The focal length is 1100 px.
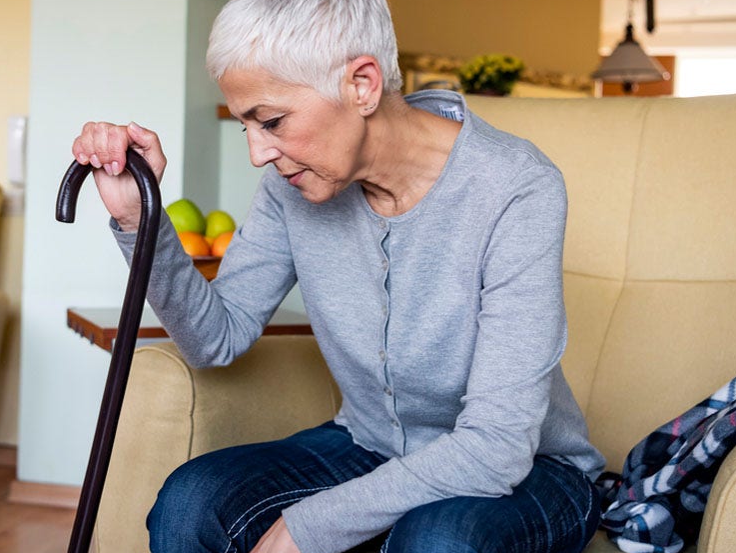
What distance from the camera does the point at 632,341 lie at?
1697mm

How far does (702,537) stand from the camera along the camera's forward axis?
43.4 inches

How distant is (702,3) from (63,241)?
8.29m

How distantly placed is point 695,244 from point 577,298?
20cm

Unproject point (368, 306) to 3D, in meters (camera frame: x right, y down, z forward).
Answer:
(0.00, 0.04, 1.34)

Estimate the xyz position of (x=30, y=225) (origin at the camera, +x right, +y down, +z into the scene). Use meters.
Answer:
(-0.90, -0.14, 2.88)

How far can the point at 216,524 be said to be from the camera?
4.01 ft

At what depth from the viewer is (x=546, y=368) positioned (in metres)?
1.17

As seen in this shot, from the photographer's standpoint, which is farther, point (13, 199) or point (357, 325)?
point (13, 199)

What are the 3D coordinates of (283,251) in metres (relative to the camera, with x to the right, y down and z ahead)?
(-0.11, -0.03, 1.47)

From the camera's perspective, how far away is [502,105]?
1.90 m

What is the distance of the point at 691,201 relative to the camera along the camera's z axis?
1.70m

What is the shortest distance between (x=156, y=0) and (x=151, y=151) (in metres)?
1.69

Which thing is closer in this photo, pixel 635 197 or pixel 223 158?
pixel 635 197

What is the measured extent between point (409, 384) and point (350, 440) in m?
0.17

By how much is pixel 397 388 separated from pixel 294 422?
27 cm

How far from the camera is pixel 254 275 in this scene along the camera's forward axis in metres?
1.46

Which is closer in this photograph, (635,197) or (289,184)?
(289,184)

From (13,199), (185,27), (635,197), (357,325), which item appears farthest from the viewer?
(13,199)

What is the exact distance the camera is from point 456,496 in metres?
1.17

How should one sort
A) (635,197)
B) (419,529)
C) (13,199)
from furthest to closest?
1. (13,199)
2. (635,197)
3. (419,529)

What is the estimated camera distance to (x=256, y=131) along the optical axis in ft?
3.98

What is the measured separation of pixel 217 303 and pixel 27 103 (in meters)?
2.24
